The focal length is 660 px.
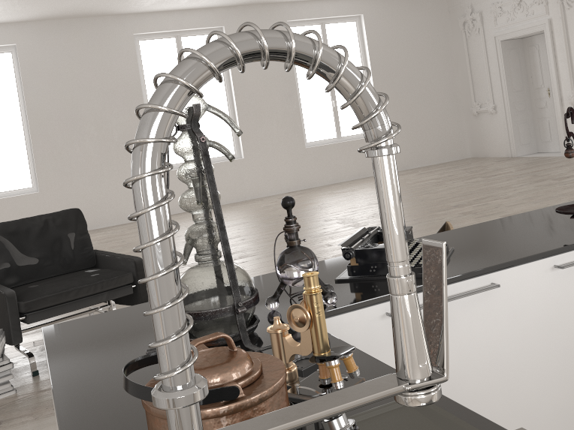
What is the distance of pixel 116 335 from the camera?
6.16 ft

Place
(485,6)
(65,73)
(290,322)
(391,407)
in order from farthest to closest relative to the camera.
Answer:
(485,6) → (65,73) → (391,407) → (290,322)

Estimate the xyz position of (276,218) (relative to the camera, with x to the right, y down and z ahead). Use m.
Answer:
(-0.15, 0.05, 9.97)

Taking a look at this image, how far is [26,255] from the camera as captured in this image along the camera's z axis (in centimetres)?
506

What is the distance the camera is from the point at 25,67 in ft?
37.2

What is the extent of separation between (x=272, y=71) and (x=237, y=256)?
651 cm

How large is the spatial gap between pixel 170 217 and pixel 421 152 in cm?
1458

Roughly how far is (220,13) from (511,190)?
259 inches

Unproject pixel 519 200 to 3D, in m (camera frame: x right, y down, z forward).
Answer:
(2.91, -0.18, 8.40)

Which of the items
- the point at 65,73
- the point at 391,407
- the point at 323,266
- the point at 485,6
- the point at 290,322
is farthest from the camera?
the point at 485,6

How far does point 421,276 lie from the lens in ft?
6.58

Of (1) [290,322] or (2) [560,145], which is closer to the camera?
(1) [290,322]

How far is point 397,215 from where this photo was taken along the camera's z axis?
44 centimetres

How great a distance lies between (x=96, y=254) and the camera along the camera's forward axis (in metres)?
5.40

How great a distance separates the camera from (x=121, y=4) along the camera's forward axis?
11.0 m

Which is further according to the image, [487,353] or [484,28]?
[484,28]

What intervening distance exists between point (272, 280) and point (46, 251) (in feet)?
11.2

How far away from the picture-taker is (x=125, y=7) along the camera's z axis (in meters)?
11.3

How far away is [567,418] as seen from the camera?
2.17 m

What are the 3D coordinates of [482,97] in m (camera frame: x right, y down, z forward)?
(4.25, -2.53, 14.26)

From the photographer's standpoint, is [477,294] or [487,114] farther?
[487,114]

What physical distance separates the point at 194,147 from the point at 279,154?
11727 millimetres

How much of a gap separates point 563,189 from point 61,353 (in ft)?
26.8
